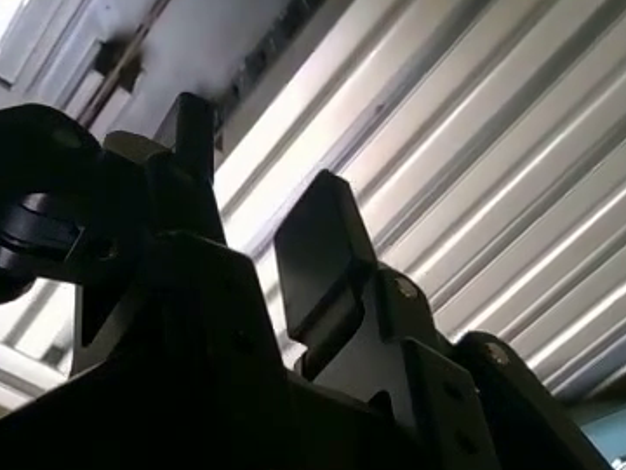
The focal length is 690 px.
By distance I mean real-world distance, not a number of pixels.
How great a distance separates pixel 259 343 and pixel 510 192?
218 mm

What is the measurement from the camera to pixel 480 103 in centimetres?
25.9

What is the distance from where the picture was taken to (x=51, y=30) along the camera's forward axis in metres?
0.208

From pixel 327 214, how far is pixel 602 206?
0.191m

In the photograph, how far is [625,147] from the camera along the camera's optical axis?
0.907 ft

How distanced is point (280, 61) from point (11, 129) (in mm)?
146

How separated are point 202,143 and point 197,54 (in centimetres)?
10.8

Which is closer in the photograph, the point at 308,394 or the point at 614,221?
the point at 308,394

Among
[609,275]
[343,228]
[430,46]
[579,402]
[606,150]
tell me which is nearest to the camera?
[343,228]

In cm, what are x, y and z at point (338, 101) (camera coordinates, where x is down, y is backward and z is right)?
(-4.9, -25.1, 0.9)

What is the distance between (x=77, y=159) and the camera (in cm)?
9.9

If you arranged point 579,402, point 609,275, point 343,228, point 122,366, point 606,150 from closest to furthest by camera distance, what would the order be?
point 122,366 < point 343,228 < point 606,150 < point 609,275 < point 579,402

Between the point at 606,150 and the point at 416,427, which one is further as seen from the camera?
the point at 606,150

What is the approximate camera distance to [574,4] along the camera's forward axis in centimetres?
24.2

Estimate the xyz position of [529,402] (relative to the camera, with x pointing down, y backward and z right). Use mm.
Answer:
(24, -106, 31)

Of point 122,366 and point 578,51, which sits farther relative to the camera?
point 578,51

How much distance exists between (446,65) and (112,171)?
0.173 m

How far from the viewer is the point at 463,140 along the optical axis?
0.266 meters

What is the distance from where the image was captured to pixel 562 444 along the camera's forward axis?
0.327ft

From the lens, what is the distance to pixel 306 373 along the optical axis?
0.125 meters

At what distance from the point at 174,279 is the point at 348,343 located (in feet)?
0.129

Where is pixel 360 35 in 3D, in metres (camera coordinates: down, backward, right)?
(-0.069, -0.239, 0.016)

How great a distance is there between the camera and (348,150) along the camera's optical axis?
0.263 m
